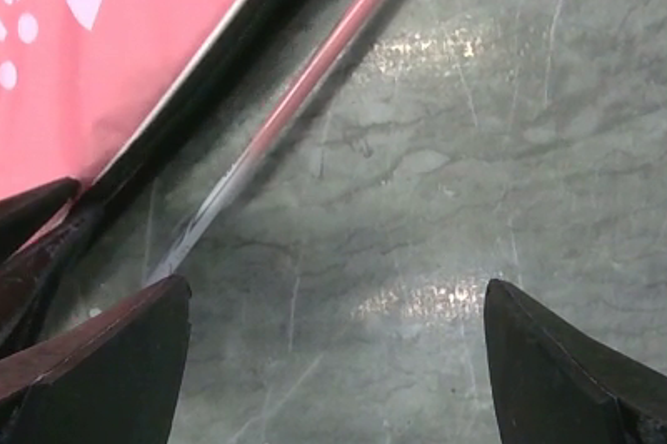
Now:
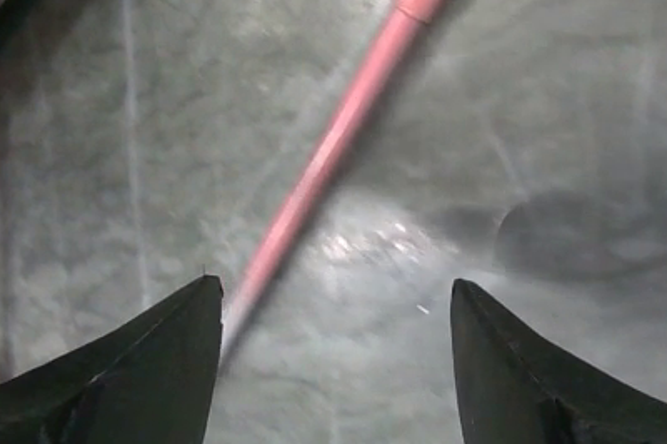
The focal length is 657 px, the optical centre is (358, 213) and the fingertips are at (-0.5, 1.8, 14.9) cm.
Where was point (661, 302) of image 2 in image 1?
[554, 177]
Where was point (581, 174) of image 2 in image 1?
[508, 78]
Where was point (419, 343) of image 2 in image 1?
[376, 210]
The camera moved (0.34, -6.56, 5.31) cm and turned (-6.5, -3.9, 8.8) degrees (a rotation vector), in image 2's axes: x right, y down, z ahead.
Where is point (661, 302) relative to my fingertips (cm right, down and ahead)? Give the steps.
In image 1: (554, 177)
Lens distortion: small
Without the rotation = (554, 177) rotated by (6.5, 3.9, -8.8) degrees = (593, 66)
Shift in y = 66 - 302 = -236 px
Pixels from centre = 66 - 213 = -147 px
Depth = (focal length · move down - pixels from centre · move ahead) / shift = (657 · (-6.56) - (-147) · 5.31) / (-236) = (-4309.92 - (-780.57)) / (-236) = -3529.35 / (-236) = 15.0 cm
Right of the camera = (x - centre x) · depth / focal length = (661 - 358) · 15.0 / 657 = 6.9 cm
Down from the camera = (y - centre y) · depth / focal length = (302 - 213) · 15.0 / 657 = 2.0 cm
Offset = (right, down, depth) - fingertips = (6.9, 2.0, 15.0) - (-0.5, 1.8, 14.9) = (7.4, 0.2, 0.1) cm
Between the fingers? no
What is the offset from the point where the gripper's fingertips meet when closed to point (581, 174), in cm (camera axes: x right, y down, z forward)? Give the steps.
In image 1: (508, 78)
Lens distortion: small
Without the rotation = (508, 78) rotated by (6.5, 3.9, -8.8) degrees = (532, -31)
Shift in y = -31 - 174 = -205 px
Pixels from centre = -31 - 213 = -244 px
Depth = (focal length · move down - pixels from centre · move ahead) / shift = (657 · (-6.56) - (-244) · 5.31) / (-205) = (-4309.92 - (-1295.64)) / (-205) = -3014.28 / (-205) = 14.7 cm
Right of the camera = (x - centre x) · depth / focal length = (581 - 358) · 14.7 / 657 = 5.0 cm
Down from the camera = (y - centre y) · depth / focal length = (174 - 213) · 14.7 / 657 = -0.9 cm
Offset = (right, down, depth) - fingertips = (5.0, -0.9, 14.7) - (-0.5, 1.8, 14.9) = (5.5, -2.7, -0.2) cm
Between the fingers? no
